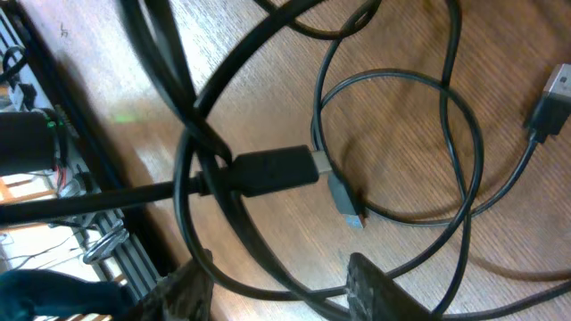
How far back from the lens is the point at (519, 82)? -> 13.9 centimetres
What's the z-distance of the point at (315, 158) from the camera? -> 9.0 centimetres
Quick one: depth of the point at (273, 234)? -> 22.6 centimetres
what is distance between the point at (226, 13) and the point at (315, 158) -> 17.4 centimetres
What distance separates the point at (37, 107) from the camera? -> 31.9 centimetres
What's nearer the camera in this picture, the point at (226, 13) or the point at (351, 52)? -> The point at (351, 52)
